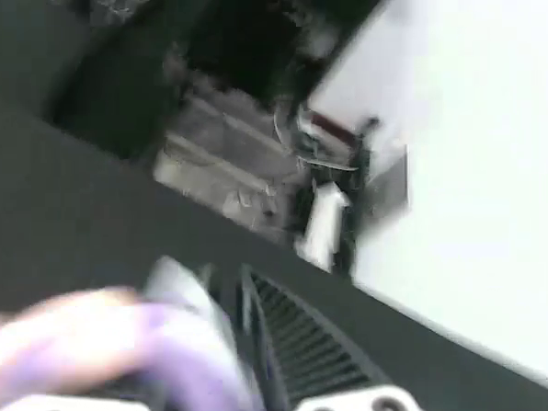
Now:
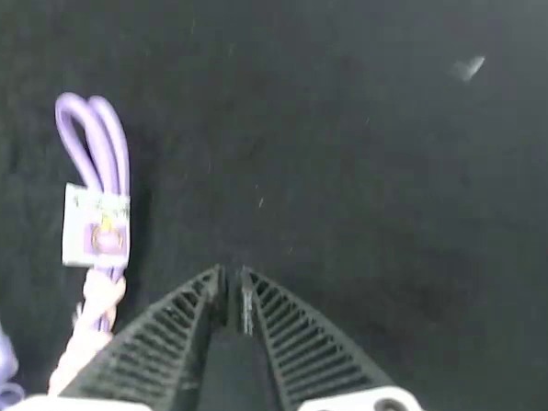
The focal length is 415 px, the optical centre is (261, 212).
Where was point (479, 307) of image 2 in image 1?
out of view
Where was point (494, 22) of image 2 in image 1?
out of view
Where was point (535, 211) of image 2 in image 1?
out of view
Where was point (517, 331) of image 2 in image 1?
out of view
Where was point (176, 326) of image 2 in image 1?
on the gripper
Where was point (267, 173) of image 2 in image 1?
out of view
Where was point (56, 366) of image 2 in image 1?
out of view
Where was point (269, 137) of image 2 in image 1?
out of view
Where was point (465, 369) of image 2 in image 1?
out of view
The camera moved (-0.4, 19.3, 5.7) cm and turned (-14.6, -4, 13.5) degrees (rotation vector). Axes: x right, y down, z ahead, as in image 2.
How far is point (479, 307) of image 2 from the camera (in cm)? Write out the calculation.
In image 1: out of view, so can't triangulate
Depth: about 21.7 cm
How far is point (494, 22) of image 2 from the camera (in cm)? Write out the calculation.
In image 1: out of view, so can't triangulate
Depth: about 31.4 cm
